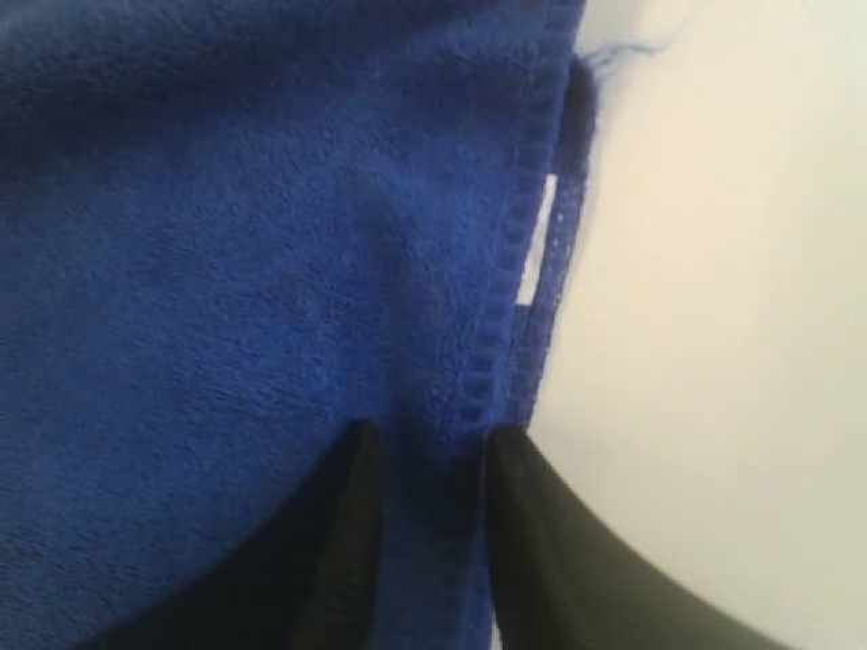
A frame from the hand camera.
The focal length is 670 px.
Relative to the jaws and in their own frame, the blue towel at pixel [268, 202] is 3 cm left, 4 cm up and 3 cm forward.
